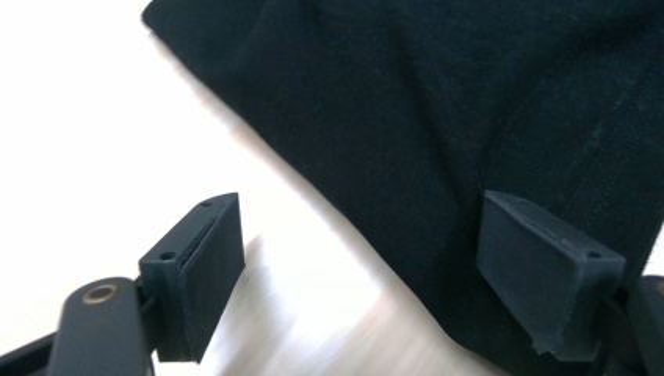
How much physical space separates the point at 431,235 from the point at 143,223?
0.119 metres

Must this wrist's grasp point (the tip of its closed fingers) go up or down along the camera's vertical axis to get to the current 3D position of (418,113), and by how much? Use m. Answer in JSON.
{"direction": "up", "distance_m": 0.026}

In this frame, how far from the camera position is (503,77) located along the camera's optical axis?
134 millimetres

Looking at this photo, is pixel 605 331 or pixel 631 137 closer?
pixel 605 331

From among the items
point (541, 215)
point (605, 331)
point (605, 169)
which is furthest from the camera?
point (605, 169)

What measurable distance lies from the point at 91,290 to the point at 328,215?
85mm

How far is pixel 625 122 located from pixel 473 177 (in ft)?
0.175

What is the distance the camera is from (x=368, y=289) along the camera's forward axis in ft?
0.418

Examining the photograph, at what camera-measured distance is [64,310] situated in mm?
59

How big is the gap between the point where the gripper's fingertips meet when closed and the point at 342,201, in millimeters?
31

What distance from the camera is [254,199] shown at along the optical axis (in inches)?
5.88

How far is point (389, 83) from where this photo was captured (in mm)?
149

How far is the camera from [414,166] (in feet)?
0.421

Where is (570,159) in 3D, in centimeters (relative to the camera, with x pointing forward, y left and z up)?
(11.3, -8.0, 1.0)

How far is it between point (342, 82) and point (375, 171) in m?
0.048

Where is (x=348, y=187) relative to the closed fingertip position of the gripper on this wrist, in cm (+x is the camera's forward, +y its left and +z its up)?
(2.9, -0.2, -0.4)

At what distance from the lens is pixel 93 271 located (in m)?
0.138

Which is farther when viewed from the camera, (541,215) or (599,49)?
(599,49)

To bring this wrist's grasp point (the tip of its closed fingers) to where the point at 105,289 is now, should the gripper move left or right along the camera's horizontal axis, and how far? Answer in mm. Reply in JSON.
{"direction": "left", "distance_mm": 48}

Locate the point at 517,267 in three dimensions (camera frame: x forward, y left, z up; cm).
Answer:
(8.3, -4.5, -1.9)

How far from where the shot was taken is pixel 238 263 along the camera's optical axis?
0.100m

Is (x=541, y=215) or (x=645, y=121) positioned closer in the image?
(x=541, y=215)

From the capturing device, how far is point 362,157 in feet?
0.452

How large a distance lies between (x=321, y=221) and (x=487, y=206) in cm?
6.3

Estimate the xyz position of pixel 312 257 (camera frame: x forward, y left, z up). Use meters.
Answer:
(0.139, 0.008, -0.028)

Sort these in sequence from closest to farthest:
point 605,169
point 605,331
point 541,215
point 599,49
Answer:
point 605,331
point 541,215
point 605,169
point 599,49
